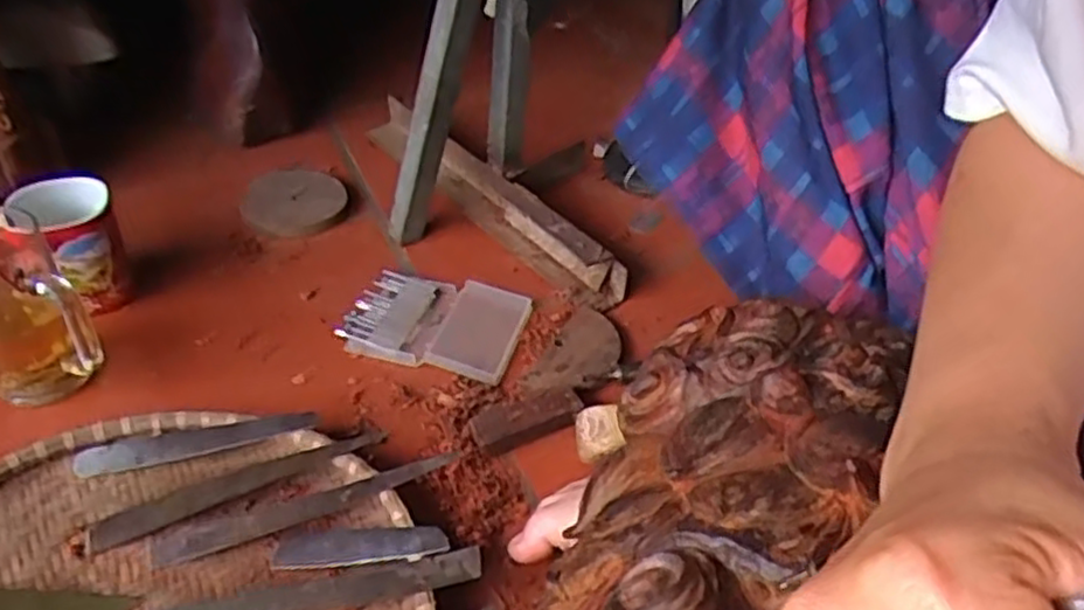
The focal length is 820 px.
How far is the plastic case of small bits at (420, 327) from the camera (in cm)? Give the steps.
Edges: (353, 303), (518, 340)
Actual size ≈ 13.9 cm
Size in the image = √((518 - 353)² + (340 - 303)²) = 169 px
Distance = focal length × actual size / size in the image = 820 × 13.9 / 169 = 67.4 cm
